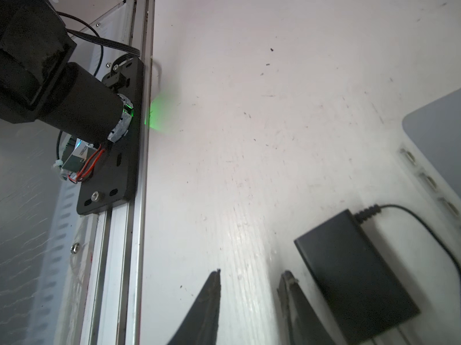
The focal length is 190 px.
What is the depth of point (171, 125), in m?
0.215
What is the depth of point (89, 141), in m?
0.214
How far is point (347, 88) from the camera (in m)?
0.154
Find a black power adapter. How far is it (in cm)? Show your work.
Position in the image: (355, 277)
Opposite edges: (323, 296), (384, 260)
Apparent size = sqrt((384 - 323)^2 + (296 - 260)^2) = 71 px
True size: about 3.6 cm
Depth = focal length * true size / apparent size = 190 * 3.6 / 71 = 9.6 cm
